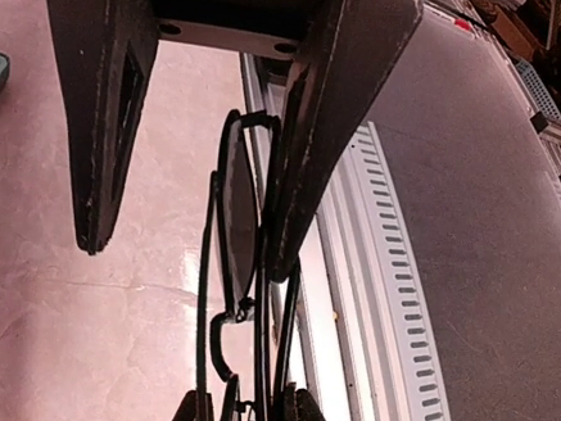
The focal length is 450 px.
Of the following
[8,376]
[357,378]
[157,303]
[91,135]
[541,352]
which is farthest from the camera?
[541,352]

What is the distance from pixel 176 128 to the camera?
316mm

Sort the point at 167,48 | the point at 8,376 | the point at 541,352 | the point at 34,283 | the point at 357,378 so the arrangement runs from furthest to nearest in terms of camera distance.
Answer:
the point at 541,352
the point at 167,48
the point at 357,378
the point at 34,283
the point at 8,376

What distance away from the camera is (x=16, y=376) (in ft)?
0.618

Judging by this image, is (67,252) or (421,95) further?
(421,95)

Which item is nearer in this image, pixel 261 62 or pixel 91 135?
pixel 91 135

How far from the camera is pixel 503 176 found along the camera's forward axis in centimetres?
50.6

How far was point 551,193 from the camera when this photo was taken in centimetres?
56.1

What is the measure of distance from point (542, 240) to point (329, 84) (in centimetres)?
49.3

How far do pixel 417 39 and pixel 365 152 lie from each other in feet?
0.974

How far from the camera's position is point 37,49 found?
291 millimetres

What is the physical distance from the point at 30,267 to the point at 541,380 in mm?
431

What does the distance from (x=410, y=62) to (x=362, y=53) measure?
0.490 meters

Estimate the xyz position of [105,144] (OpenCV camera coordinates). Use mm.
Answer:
(-39, -15, 96)

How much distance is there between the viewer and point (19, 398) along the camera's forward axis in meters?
0.184

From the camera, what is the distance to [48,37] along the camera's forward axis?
30.1 cm

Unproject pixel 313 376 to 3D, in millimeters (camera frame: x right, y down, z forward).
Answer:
(22, 103, 268)

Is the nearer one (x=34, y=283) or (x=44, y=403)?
(x=44, y=403)

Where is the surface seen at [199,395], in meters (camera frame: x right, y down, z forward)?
(-0.016, 0.039, 0.088)

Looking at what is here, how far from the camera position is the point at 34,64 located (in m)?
0.282

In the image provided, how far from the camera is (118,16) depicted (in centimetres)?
8.8

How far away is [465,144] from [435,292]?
0.723 ft

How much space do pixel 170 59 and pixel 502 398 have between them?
395 mm
